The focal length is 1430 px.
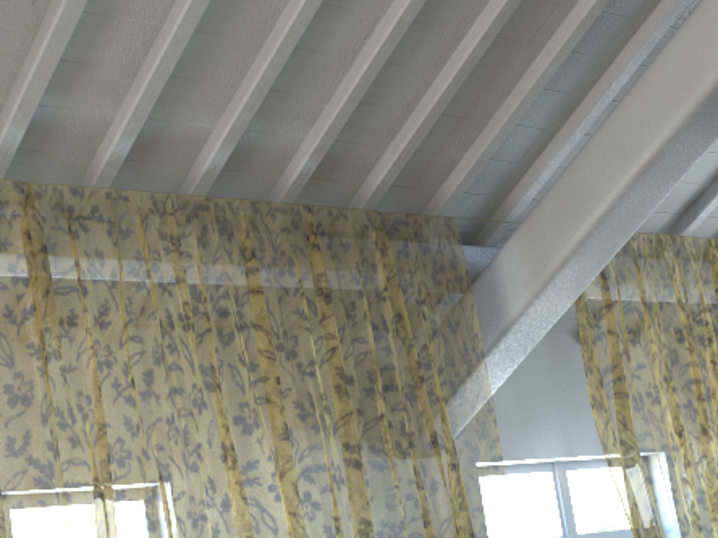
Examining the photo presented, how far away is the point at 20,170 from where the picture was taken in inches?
202

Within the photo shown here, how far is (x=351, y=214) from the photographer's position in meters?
11.0

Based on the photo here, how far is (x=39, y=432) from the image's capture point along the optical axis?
9959 mm

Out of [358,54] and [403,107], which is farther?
[403,107]

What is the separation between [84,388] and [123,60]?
5149 millimetres

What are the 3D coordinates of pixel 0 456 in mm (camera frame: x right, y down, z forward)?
(-2521, 1317, 9945)

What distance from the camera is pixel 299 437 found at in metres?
10.7

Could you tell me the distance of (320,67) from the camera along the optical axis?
5.42m

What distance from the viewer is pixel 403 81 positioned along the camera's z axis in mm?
5685

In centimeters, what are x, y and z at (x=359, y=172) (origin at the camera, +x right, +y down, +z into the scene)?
(0, -40, 601)

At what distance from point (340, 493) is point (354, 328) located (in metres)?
1.83

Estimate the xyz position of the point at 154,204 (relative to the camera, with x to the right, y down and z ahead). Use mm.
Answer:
(-1488, -467, 10431)

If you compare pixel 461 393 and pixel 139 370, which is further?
pixel 461 393

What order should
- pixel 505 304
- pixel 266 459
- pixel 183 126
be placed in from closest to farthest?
pixel 183 126
pixel 505 304
pixel 266 459

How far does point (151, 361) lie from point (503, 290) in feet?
15.5

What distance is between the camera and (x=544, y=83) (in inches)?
235

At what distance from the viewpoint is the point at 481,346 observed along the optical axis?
1117 cm

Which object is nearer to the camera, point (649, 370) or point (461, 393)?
point (461, 393)

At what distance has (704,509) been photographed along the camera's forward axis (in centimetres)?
1305

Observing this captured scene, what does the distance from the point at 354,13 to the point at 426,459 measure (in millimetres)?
6238

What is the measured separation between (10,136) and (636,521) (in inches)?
532

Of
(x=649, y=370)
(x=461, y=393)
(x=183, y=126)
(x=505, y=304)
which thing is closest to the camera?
(x=183, y=126)

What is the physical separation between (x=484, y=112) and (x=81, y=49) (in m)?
1.90
